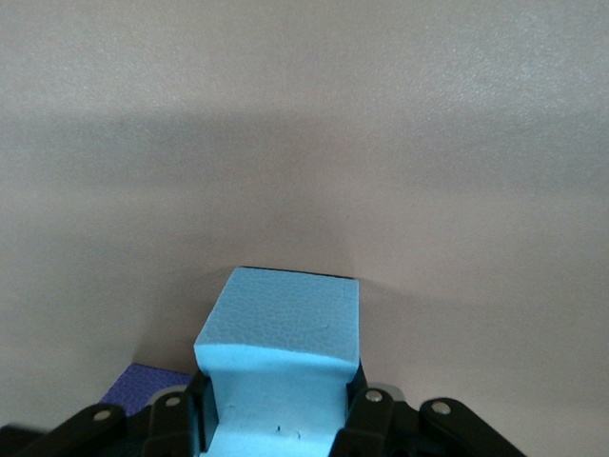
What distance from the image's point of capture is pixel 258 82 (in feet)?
0.503

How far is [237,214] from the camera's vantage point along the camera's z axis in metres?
0.171

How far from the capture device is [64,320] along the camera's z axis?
197 mm

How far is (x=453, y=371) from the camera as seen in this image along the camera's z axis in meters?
0.187

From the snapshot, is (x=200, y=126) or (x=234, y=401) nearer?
(x=234, y=401)

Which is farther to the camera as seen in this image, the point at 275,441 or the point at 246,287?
the point at 246,287

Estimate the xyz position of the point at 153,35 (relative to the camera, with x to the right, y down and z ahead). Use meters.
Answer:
(-0.064, -0.081, 0.151)

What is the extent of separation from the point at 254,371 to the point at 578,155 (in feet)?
0.509

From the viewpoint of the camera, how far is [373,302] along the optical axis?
179 millimetres

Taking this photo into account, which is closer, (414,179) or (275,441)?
(275,441)

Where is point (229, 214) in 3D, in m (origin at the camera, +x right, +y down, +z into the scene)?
(-0.036, -0.007, 0.171)

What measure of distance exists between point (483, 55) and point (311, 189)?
0.286 feet

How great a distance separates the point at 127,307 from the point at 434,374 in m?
0.163

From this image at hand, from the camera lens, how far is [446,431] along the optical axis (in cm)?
9.6

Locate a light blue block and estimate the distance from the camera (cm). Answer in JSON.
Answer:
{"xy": [282, 362], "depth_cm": 12.2}

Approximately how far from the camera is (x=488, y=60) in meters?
0.144

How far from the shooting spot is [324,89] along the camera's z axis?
5.99 inches

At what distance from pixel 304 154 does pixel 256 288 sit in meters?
0.061
